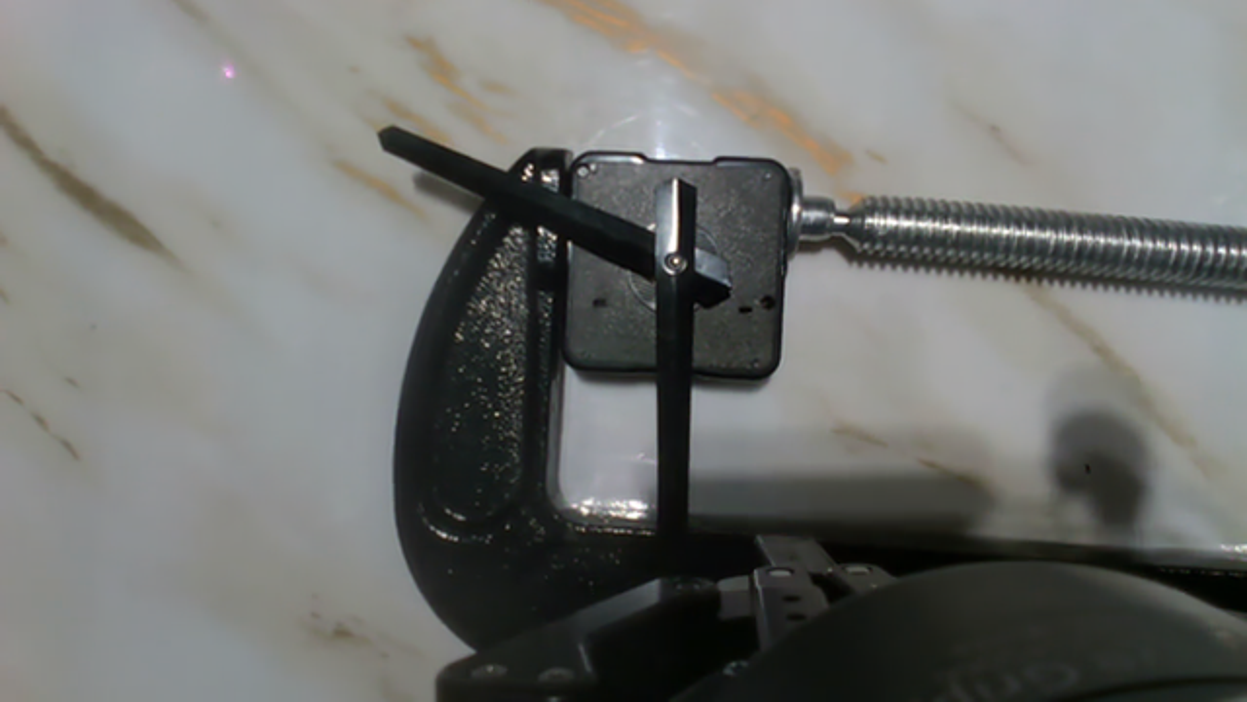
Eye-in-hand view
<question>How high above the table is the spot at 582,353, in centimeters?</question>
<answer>About 2.4 centimeters</answer>
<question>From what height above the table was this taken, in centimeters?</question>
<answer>About 24.5 centimeters</answer>
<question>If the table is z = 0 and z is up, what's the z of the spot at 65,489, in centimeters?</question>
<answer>About 0.0 centimeters</answer>
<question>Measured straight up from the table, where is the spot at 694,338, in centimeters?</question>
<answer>About 2.6 centimeters</answer>
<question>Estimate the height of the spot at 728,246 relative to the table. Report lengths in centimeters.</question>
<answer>About 2.7 centimeters</answer>
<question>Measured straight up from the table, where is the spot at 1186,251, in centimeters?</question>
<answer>About 1.5 centimeters</answer>
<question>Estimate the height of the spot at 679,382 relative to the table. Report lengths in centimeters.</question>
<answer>About 2.5 centimeters</answer>
